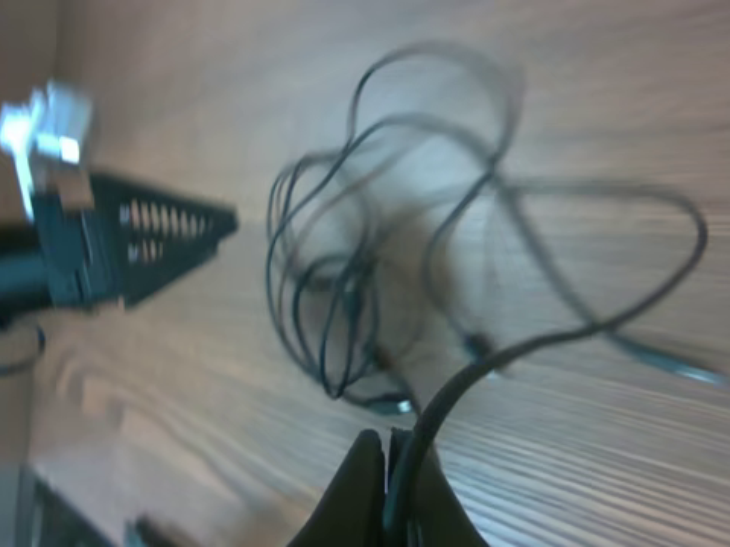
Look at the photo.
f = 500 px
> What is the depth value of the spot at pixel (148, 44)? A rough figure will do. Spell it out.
Sixty-three centimetres.
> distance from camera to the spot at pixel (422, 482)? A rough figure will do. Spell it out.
Seven centimetres.
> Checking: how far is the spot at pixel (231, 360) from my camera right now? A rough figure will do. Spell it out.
Forty-nine centimetres.
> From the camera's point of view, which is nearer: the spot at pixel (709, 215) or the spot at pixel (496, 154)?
The spot at pixel (709, 215).
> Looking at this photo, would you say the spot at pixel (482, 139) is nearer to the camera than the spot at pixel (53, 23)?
Yes.
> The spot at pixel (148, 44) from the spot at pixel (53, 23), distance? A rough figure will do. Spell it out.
Thirty-three centimetres.
